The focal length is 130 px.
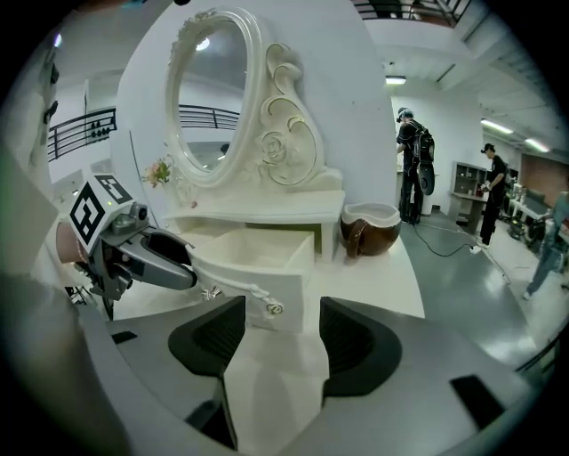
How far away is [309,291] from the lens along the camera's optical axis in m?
0.167

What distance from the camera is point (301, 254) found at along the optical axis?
0.135m

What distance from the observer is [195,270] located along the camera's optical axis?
0.455ft

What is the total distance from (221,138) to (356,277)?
5.099 meters

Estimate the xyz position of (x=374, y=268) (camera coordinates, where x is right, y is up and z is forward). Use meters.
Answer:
(0.139, -0.055, 0.175)

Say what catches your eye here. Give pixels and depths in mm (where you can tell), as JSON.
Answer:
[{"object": "drawer", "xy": [259, 249], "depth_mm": 235}, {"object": "cup", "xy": [371, 228], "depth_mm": 166}, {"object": "small metal handle", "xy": [211, 291]}]

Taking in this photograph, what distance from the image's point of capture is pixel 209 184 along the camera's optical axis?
39.3cm

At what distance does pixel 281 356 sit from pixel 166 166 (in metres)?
0.816

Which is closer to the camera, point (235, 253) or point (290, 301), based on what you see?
point (290, 301)

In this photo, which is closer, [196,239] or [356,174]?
[356,174]

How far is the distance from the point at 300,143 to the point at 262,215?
168 millimetres

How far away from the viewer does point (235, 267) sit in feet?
0.341

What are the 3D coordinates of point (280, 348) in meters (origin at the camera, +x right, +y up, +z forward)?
(-0.002, -0.116, 0.109)

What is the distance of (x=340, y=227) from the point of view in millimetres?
226

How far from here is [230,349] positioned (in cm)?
6.4

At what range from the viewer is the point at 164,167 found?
48.7cm

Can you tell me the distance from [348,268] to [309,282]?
63mm

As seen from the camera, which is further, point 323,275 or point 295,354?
point 323,275
